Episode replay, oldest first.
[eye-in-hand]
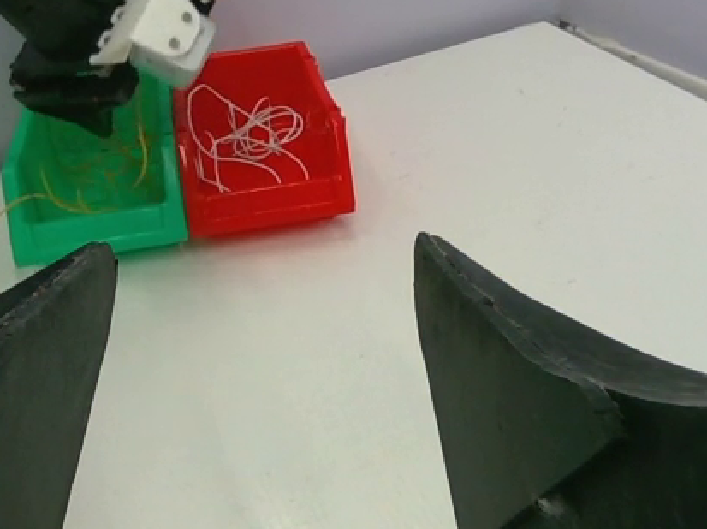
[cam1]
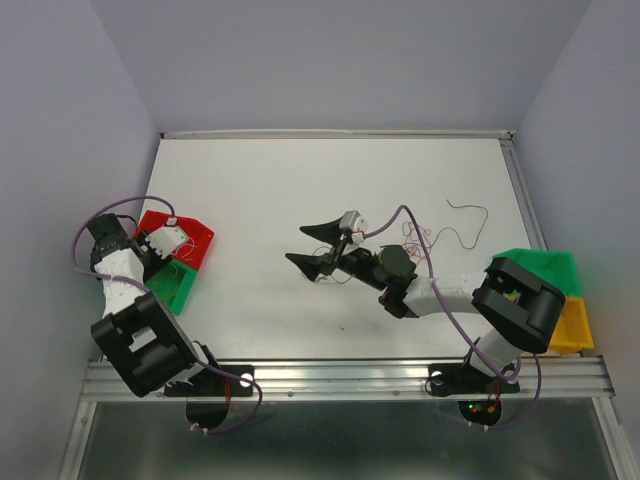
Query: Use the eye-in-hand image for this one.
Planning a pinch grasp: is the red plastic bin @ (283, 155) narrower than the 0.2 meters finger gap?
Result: Yes.
